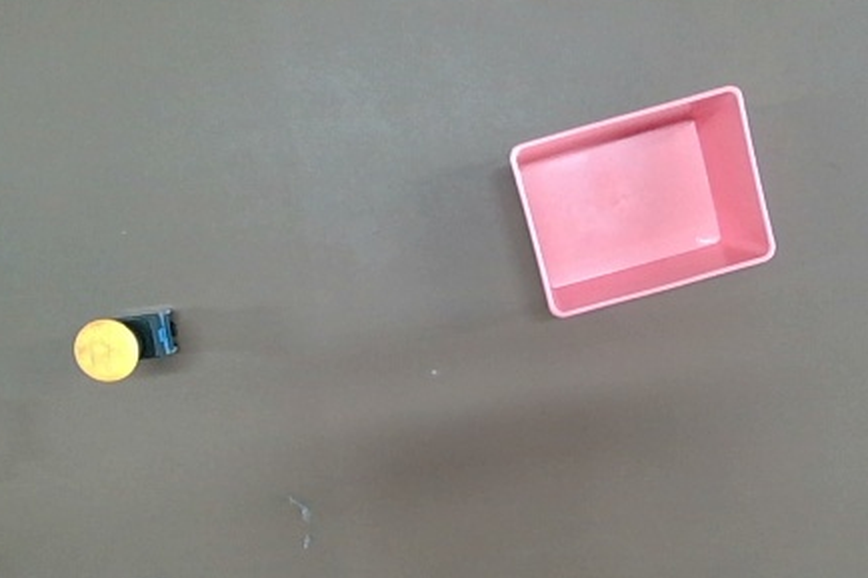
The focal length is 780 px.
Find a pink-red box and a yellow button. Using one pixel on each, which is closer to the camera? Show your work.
Pink-red box: at (643, 205), depth ≈ 53.6 cm
Yellow button: at (113, 349), depth ≈ 46.8 cm
Compare the depths: 46.8 < 53.6
Closer to the camera: yellow button
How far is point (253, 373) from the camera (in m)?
0.552
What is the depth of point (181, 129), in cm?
52.8
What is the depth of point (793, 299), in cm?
54.8
